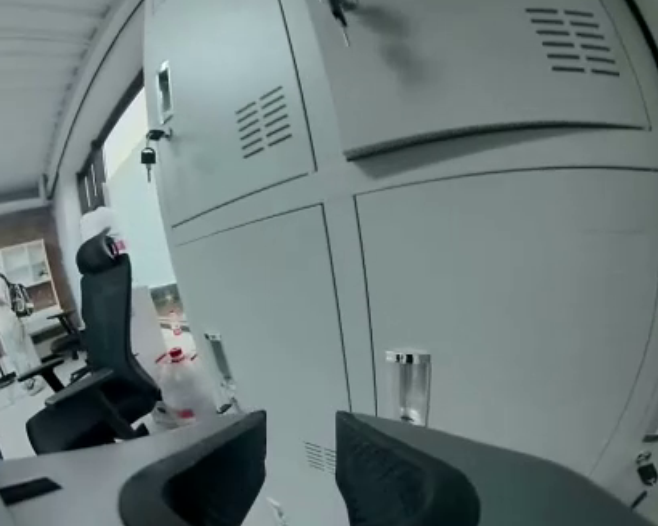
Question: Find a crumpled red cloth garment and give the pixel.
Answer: not in view

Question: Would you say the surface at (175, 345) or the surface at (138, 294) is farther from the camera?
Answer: surface at (175, 345)

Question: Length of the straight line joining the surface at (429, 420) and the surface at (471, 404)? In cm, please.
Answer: 4.7

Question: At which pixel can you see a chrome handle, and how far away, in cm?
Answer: (406, 384), 21.9cm

